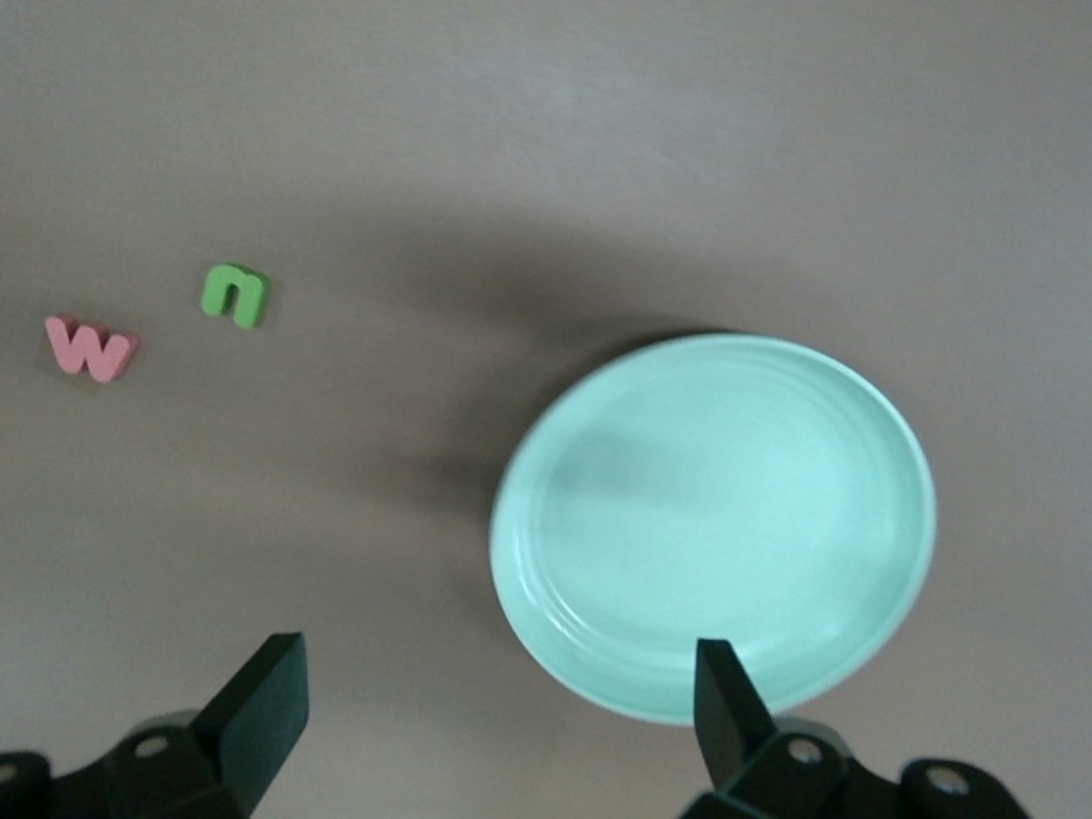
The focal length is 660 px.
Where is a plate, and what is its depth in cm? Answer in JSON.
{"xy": [726, 487], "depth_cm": 31.3}
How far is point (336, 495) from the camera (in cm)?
32.1
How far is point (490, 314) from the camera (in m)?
0.291
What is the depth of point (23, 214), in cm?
28.0
